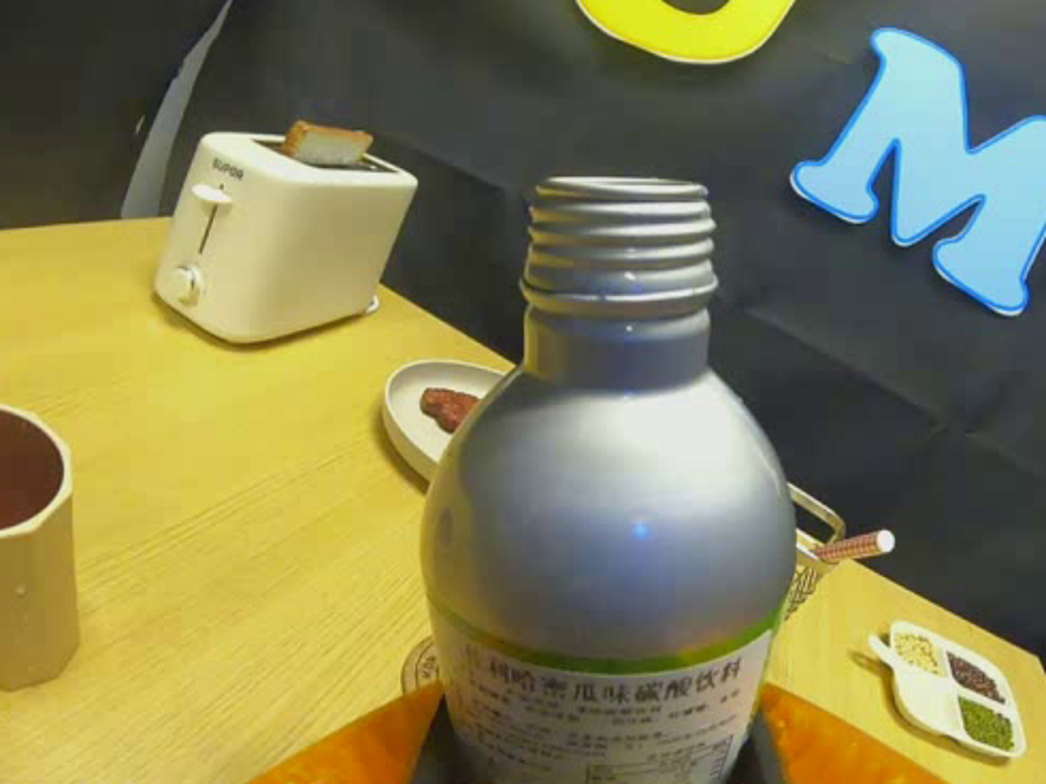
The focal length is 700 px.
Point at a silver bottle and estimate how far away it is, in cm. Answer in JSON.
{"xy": [606, 516], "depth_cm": 8.7}
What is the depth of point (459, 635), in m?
0.099
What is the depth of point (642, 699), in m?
0.093
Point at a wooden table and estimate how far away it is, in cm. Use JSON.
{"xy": [207, 580], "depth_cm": 29.5}
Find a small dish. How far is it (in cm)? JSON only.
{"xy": [425, 401], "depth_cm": 53.6}
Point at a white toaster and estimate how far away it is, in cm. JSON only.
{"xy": [280, 231], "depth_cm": 46.7}
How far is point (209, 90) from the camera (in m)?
0.861
